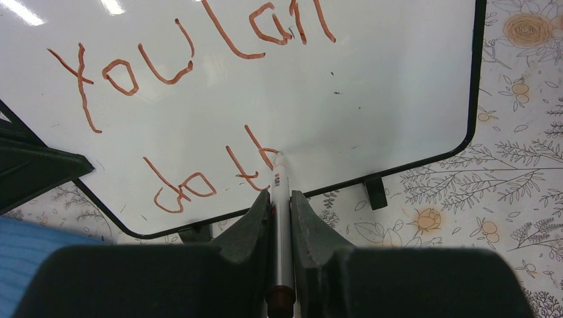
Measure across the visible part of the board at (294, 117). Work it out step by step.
True size ≈ 31.1 cm
Endpoints: (14, 117), (471, 117)
Size in the image = 471 - 14 = 457 px
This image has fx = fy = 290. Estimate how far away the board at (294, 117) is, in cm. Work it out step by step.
Depth = focal length * true size / size in the image = 290 * 31.1 / 457 = 19.7 cm
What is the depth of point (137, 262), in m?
0.033
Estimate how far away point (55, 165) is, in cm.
20.1
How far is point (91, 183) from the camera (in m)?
0.223
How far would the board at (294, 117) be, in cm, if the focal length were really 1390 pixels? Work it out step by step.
Depth = focal length * true size / size in the image = 1390 * 31.1 / 457 = 94.6 cm
